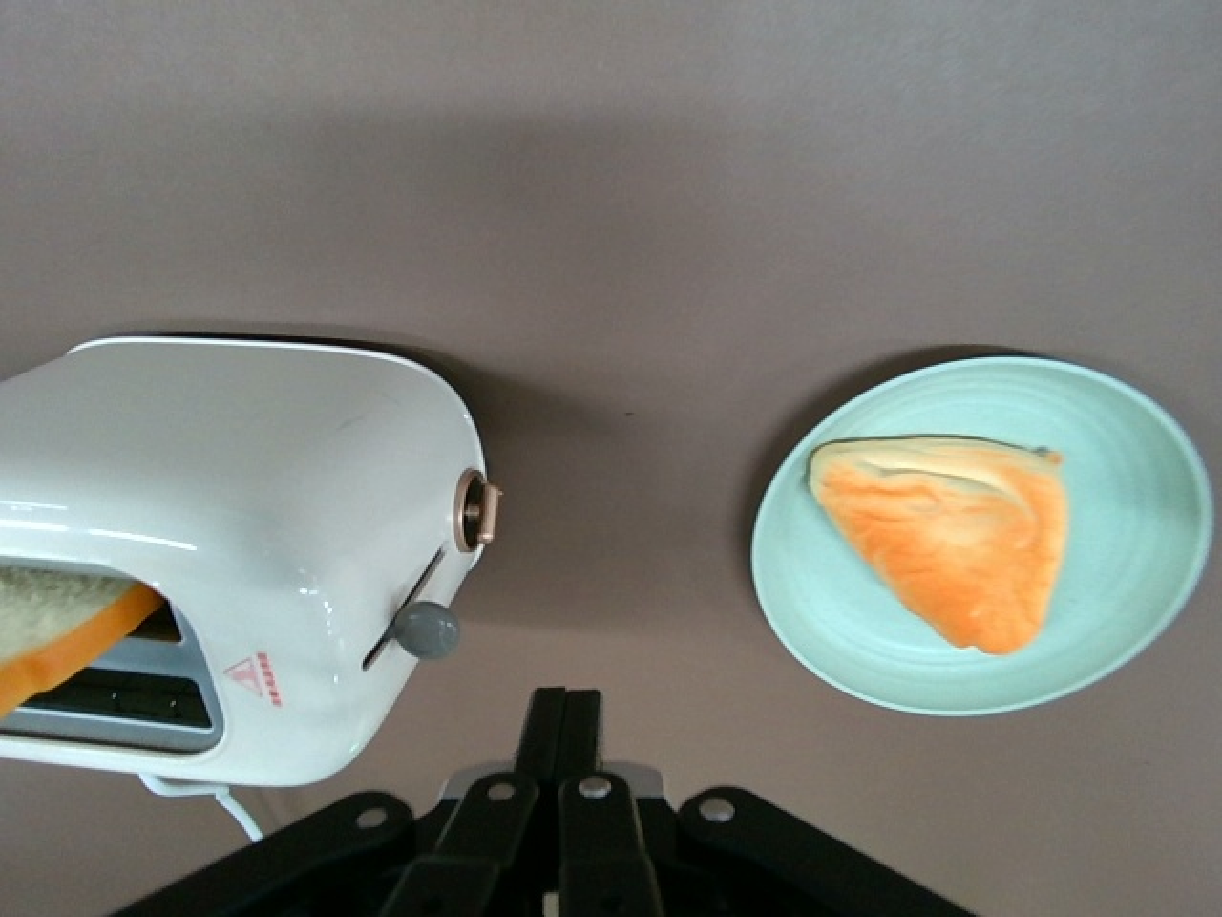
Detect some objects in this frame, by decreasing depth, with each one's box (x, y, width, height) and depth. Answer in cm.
- light blue plate: [752, 357, 460, 359], 33.8 cm
- bread slice: [810, 436, 259, 217], 32.0 cm
- white toaster: [0, 336, 498, 449], 25.1 cm
- bread slice: [0, 565, 164, 151], 23.7 cm

